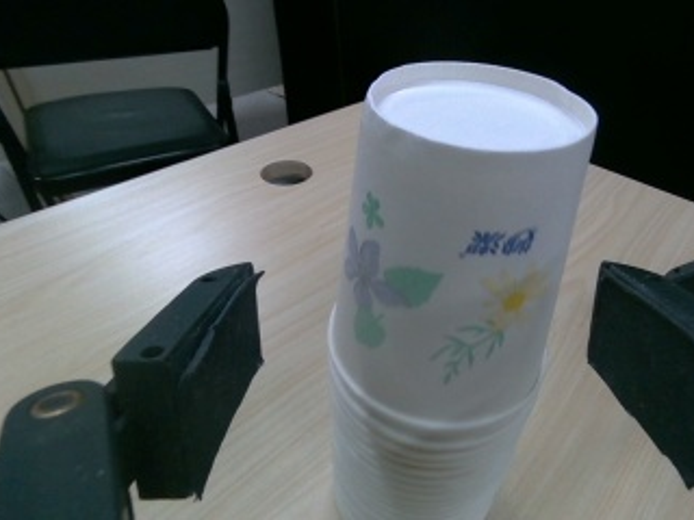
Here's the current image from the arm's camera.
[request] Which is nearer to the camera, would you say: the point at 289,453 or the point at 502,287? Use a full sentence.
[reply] From the camera's viewpoint, the closer of the point at 289,453 and the point at 502,287 is the point at 502,287.
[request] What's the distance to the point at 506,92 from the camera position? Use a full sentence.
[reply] The point at 506,92 lies at roughly 11.7 cm from the camera.
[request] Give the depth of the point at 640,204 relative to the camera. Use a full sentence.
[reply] Judging by eye, the point at 640,204 is 42.7 cm from the camera.
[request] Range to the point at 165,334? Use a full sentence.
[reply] The range from the camera to the point at 165,334 is 7.2 cm.
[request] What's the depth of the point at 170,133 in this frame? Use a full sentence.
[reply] The estimated depth of the point at 170,133 from the camera is 103.6 cm.
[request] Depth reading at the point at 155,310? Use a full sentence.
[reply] From where the picture was taken, the point at 155,310 is about 31.4 cm away.
